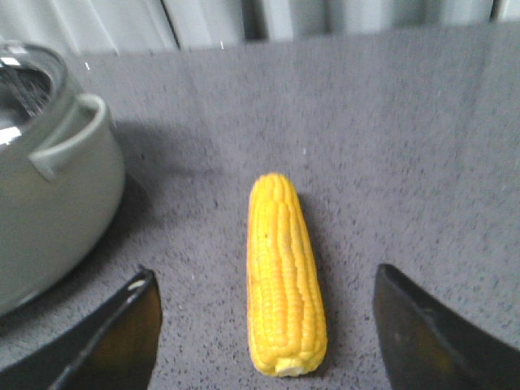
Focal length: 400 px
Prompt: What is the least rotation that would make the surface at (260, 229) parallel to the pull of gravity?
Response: 63 deg

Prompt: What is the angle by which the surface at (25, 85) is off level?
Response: 82 deg

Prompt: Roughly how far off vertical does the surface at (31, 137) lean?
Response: 19 deg

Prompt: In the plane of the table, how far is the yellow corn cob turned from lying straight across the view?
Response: 89 deg

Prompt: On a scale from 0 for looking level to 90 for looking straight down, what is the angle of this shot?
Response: 46 deg

